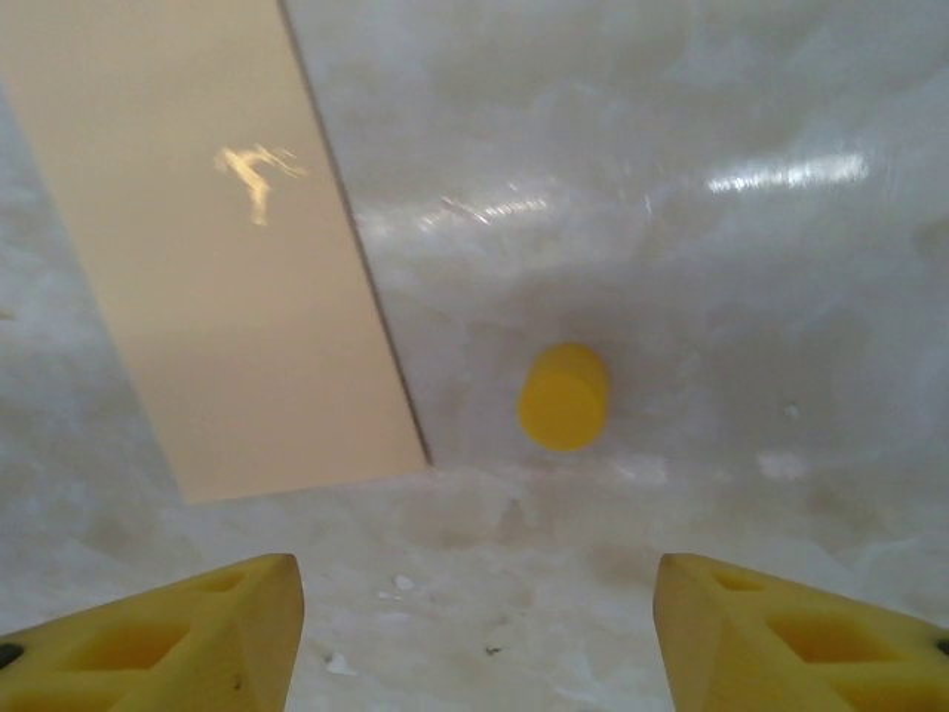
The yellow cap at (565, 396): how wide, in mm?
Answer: 24 mm
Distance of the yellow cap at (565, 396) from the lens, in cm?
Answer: 16.1 cm
